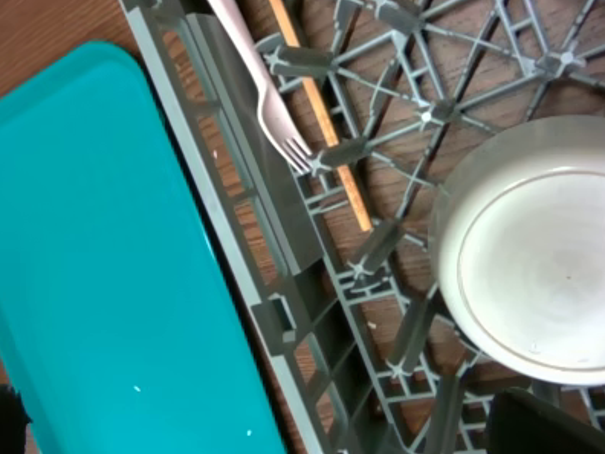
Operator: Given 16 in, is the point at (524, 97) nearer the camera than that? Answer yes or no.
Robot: yes
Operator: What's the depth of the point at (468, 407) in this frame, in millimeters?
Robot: approximately 316 mm
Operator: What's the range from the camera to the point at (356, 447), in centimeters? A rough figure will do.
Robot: approximately 29 cm
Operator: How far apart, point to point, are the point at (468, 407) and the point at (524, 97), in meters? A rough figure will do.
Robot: approximately 0.19 m
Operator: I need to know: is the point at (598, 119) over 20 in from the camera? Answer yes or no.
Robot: no
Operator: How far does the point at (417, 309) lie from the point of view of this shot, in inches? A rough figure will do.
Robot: approximately 12 in
